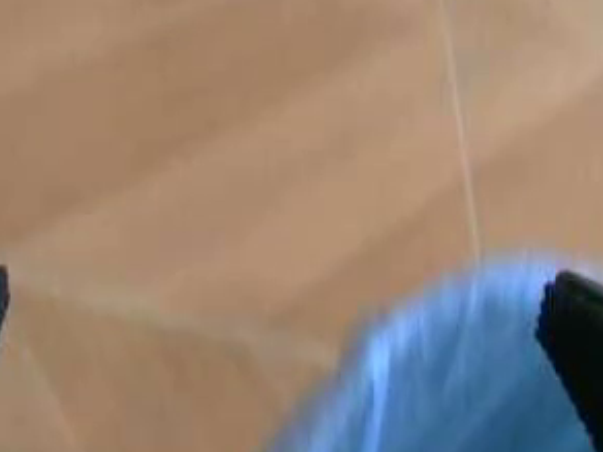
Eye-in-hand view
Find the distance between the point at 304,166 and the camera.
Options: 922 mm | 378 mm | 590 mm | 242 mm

590 mm

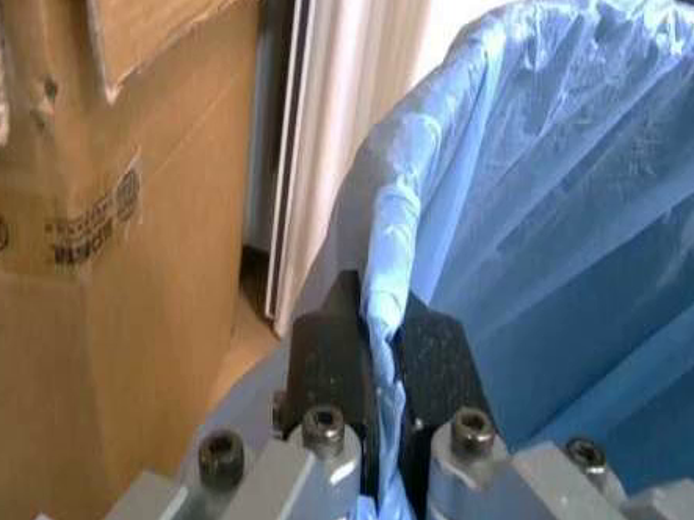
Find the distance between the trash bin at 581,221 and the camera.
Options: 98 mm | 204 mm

204 mm

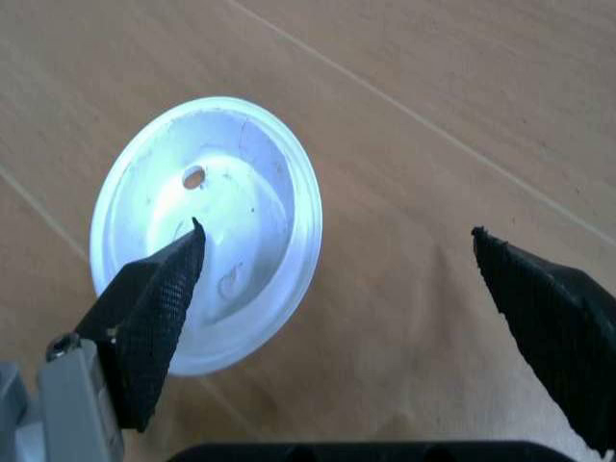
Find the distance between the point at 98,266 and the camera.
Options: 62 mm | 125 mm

125 mm

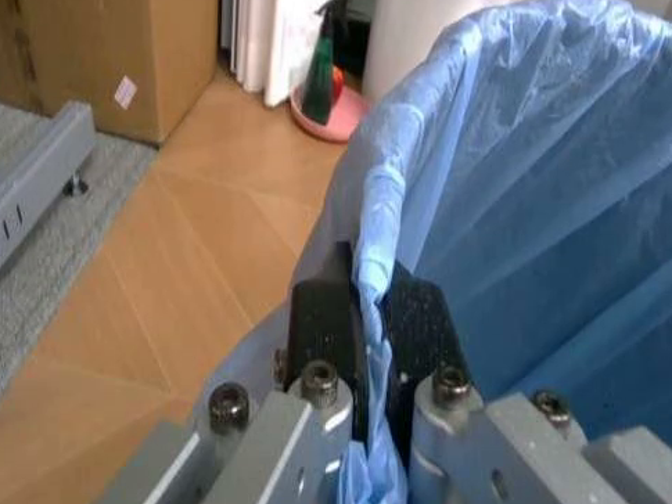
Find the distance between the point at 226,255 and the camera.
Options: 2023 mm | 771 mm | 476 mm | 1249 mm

771 mm

